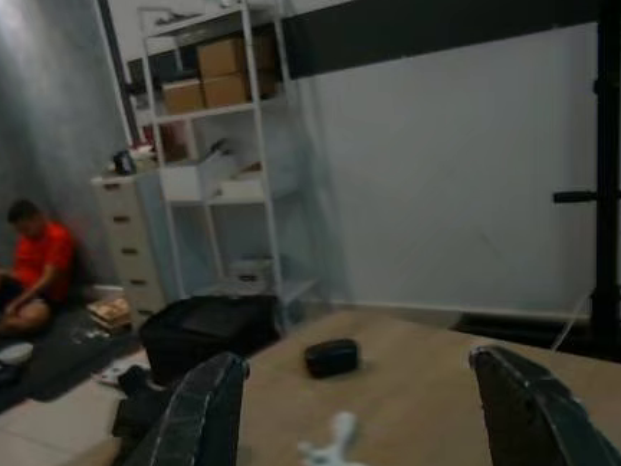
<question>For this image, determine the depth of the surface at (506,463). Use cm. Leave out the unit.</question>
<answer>8.9</answer>
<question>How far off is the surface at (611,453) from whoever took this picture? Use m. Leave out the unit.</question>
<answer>0.074</answer>
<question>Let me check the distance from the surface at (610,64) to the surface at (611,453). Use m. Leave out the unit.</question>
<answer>1.685</answer>
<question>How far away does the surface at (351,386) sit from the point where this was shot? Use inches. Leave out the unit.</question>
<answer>22.8</answer>
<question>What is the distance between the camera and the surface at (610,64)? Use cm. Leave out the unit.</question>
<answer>152.8</answer>
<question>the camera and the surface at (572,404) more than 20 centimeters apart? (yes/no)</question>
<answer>no</answer>
